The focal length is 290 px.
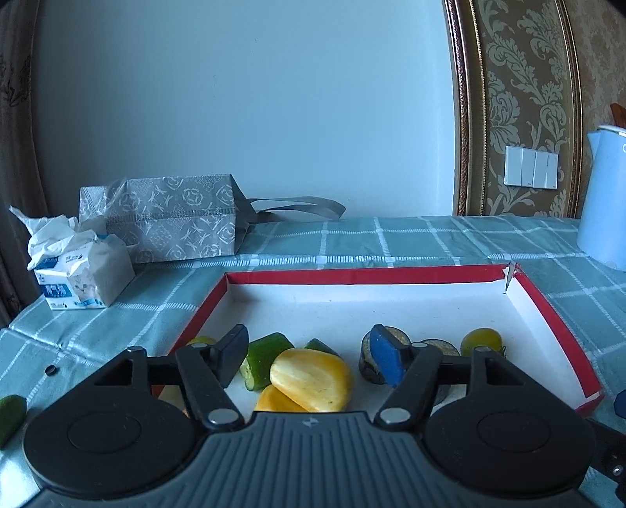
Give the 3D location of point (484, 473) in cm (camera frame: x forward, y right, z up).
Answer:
(3.7, 3.3, -4.1)

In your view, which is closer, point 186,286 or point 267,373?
point 267,373

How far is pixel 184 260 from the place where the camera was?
415 millimetres

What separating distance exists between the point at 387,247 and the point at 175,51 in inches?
26.96

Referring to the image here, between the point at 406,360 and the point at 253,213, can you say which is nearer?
the point at 406,360

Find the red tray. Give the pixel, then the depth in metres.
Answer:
(548, 309), 0.196 metres

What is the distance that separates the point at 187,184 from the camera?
38.2 centimetres

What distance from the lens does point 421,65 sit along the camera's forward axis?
1.716 feet

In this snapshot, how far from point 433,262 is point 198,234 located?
1.079 feet

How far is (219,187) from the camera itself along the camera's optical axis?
38.5 centimetres

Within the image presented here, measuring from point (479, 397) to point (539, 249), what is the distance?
1.468 feet

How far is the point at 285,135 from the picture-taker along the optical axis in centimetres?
62.6

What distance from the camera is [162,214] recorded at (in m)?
0.400

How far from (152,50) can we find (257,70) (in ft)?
1.013

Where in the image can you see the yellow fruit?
(311,379)

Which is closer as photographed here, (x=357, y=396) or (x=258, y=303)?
(x=357, y=396)

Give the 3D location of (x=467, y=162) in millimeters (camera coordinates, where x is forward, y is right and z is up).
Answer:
(523, 329, 205)

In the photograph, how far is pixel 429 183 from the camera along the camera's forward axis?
64.7 cm

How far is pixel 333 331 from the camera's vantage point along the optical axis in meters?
0.257
